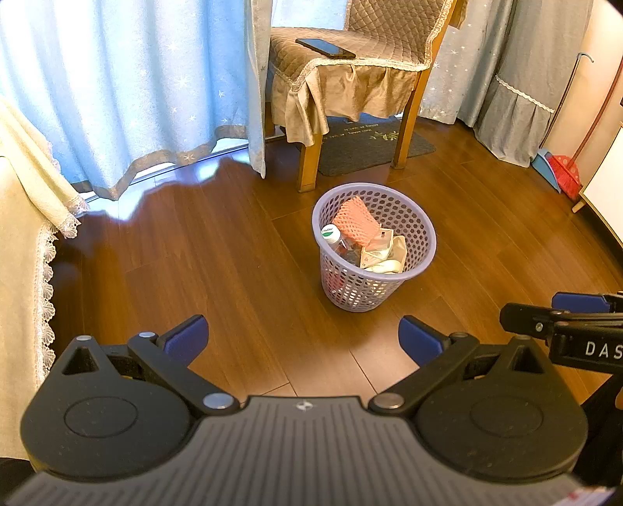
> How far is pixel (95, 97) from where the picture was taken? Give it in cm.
45.9 centimeters
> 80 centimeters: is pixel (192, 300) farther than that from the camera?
No
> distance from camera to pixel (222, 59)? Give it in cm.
63.2 centimeters
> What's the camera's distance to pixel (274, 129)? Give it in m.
0.972 meters
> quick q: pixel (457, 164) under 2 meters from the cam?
Yes
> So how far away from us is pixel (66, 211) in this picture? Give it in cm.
50.7 centimeters
